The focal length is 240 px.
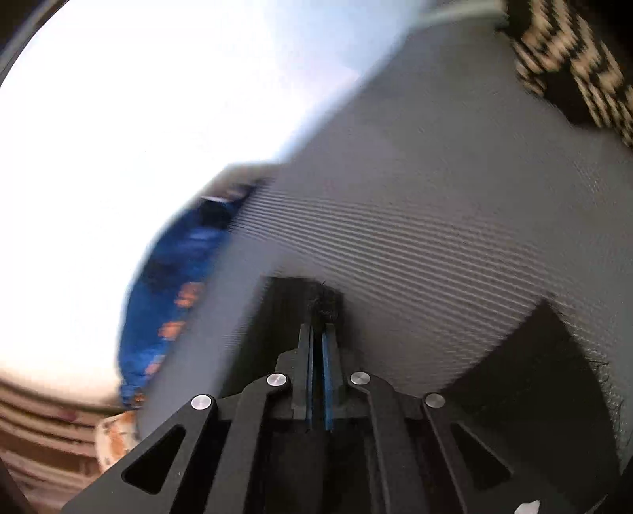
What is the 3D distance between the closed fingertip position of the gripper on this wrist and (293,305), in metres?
0.082

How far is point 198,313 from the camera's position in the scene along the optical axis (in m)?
0.334

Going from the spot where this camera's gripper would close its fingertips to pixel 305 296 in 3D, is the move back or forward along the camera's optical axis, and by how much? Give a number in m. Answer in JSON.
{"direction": "forward", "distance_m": 0.076}

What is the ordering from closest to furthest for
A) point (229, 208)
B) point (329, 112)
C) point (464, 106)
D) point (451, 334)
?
point (451, 334)
point (464, 106)
point (329, 112)
point (229, 208)

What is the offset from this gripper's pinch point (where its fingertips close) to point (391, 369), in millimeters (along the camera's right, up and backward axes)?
(54, -35, -26)

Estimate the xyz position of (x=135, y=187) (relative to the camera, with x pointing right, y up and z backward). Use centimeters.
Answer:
(-27.1, 12.2, -28.1)

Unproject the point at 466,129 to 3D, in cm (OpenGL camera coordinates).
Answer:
(13.7, 12.4, -16.2)

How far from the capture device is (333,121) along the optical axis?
0.266 m

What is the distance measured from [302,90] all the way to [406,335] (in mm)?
344

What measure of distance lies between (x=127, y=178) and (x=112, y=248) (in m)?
0.141

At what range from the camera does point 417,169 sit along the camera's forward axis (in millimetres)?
183

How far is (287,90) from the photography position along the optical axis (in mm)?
281

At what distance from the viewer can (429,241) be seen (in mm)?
164

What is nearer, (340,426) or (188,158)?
(340,426)

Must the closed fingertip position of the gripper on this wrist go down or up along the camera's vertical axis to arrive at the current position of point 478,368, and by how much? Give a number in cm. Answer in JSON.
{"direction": "down", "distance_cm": 2.5}

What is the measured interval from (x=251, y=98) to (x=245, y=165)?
0.347 ft

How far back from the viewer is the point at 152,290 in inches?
13.28

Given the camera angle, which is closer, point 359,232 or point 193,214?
point 359,232

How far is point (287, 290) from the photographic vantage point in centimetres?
22.0

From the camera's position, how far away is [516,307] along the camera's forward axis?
0.374 ft

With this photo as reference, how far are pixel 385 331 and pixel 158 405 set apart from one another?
1.587ft

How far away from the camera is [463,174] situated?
0.156 m

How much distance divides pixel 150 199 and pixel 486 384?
446 mm

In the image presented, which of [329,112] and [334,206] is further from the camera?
[329,112]

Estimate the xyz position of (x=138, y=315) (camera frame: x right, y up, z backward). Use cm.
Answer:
(-32.3, -8.8, -35.6)

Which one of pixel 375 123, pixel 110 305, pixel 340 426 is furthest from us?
pixel 110 305

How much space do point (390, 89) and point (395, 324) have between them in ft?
0.885
